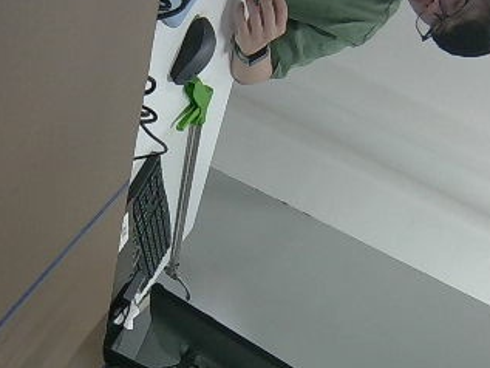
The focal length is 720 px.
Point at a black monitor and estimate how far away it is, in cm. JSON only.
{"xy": [198, 342], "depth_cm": 112.8}
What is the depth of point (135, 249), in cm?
116.6
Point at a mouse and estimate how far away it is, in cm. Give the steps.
Position in the image: (198, 45)
Endpoints: (181, 84), (208, 22)
Size in the image = √((208 − 181)² + (84 − 22)²) = 68 px
True size ≈ 10.2 cm
Distance = focal length × true size ÷ size in the image = 720 × 10.2 ÷ 68 = 108.0 cm
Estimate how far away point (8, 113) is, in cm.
47.9
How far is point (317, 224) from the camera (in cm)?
243.7
